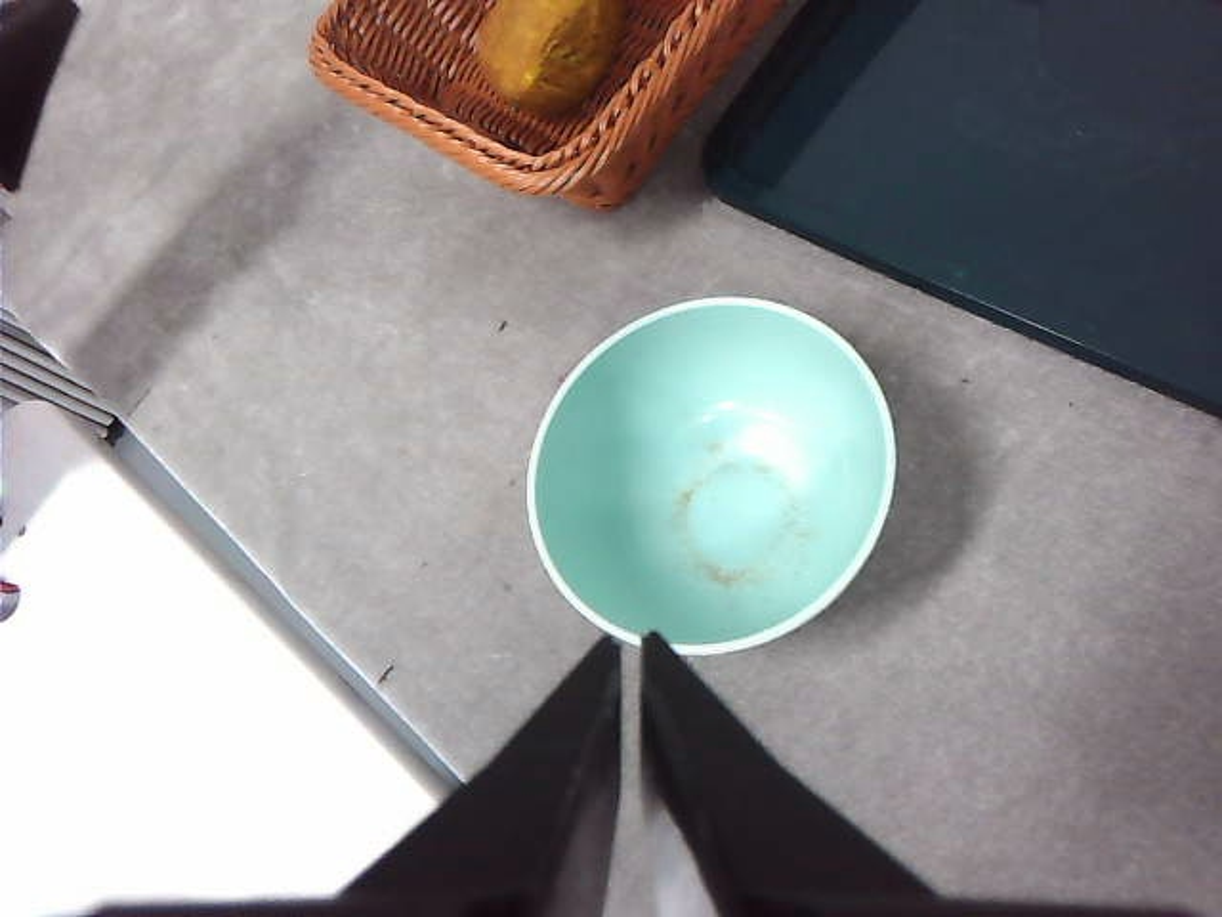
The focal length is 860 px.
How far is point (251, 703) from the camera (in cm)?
36.5
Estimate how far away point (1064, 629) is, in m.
0.272
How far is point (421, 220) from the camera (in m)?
0.433
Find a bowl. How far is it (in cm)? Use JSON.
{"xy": [711, 478], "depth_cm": 32.8}
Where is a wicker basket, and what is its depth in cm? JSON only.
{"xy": [396, 58], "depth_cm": 43.8}
